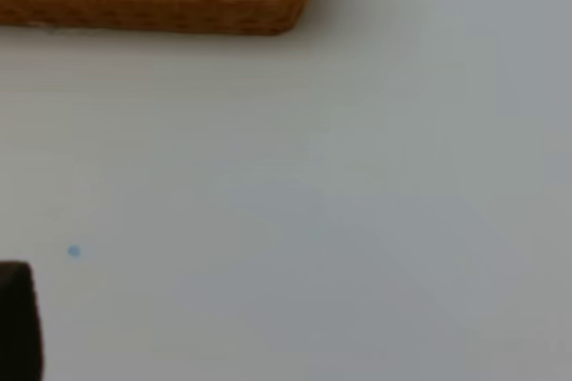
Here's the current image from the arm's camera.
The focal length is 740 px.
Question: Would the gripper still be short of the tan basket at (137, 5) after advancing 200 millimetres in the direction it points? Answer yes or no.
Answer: Yes.

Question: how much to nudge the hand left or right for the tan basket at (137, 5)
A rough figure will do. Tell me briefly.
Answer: Around 119 millimetres to the left.

